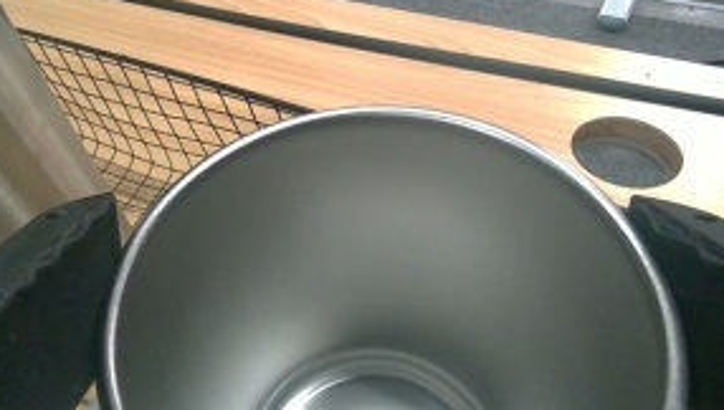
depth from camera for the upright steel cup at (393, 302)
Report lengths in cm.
Depth: 11.6 centimeters.
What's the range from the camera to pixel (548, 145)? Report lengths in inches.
That's 11.2 inches.
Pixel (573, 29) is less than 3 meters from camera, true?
Yes
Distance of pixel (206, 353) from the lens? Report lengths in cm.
The camera is 9.7 centimeters from pixel (206, 353).
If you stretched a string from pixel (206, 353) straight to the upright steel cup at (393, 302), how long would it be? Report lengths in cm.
I get 4.0 centimeters.
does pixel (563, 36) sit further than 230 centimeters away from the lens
No
